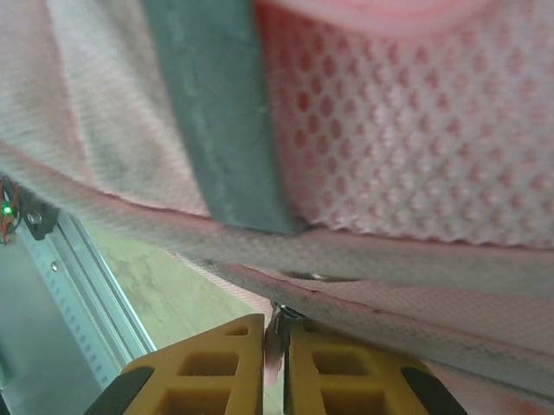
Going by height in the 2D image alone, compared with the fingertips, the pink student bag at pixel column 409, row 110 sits higher.
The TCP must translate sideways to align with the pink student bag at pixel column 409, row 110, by 0.018 metres right.
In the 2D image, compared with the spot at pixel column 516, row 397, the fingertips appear higher.
